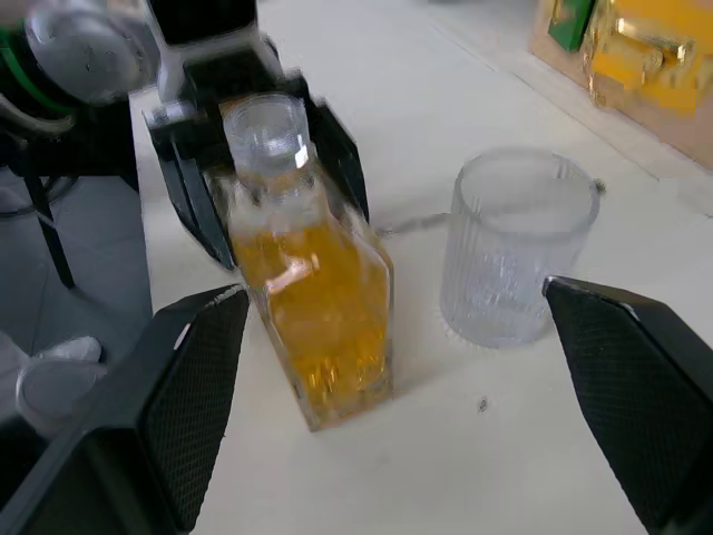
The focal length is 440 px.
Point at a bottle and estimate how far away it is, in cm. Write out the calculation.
Position in the image: (315, 266)
Edges: (246, 281), (368, 226)
Apparent size = √((368 - 246)² + (281 - 226)²) = 134 px
Physical size ≈ 5.0 cm
Depth = focal length · physical size / apparent size = 440 · 5.0 / 134 = 16.4 cm
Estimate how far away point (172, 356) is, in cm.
6.6
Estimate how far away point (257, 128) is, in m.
0.14
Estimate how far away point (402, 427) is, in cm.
22.8
